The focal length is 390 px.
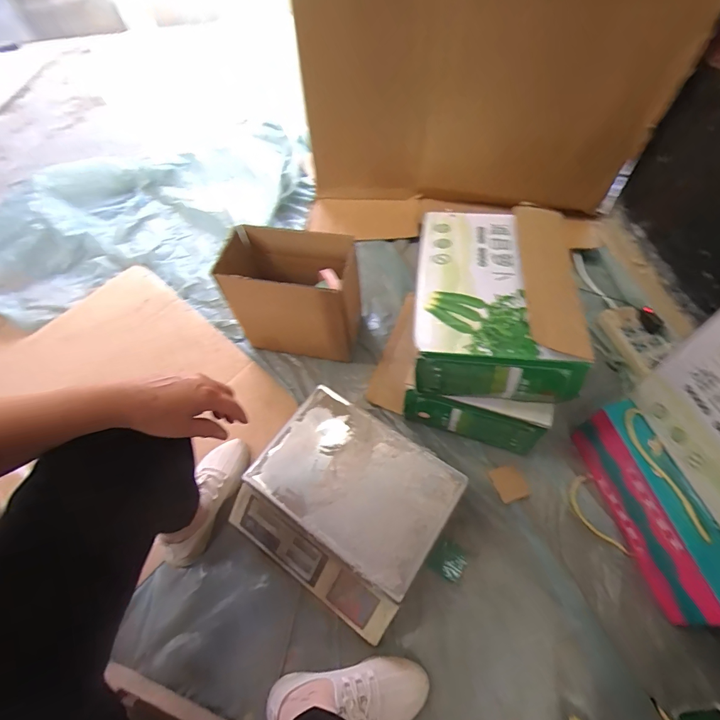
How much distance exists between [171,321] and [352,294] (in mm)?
530

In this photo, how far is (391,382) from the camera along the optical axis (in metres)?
0.890

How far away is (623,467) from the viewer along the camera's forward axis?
2.222 feet

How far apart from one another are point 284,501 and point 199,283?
697mm

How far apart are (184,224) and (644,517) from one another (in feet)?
4.511

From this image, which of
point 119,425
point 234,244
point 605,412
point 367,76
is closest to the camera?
point 119,425

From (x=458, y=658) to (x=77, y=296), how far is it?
127.1 centimetres

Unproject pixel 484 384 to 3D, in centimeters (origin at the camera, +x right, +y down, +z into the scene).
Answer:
(20.2, 4.0, 64.1)

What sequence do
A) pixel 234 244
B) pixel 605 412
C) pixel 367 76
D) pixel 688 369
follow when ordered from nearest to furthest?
pixel 688 369, pixel 605 412, pixel 234 244, pixel 367 76

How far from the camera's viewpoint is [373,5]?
88.9cm

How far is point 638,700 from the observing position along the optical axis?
603 mm

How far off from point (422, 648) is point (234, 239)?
836 millimetres

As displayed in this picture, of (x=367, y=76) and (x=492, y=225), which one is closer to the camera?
(x=492, y=225)

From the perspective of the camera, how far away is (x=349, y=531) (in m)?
0.657

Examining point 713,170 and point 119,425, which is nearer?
point 119,425

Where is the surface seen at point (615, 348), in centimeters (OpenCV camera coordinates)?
(59.6, -2.7, 91.9)

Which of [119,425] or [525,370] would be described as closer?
[119,425]

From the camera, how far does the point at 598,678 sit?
0.604m

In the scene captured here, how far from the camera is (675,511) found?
2.044 feet

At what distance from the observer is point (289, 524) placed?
67.0cm

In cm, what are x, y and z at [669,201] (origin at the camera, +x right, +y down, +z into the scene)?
(75.6, -38.6, 96.2)

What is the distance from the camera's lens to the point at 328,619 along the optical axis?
26.62 inches

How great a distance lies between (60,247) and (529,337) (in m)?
1.351
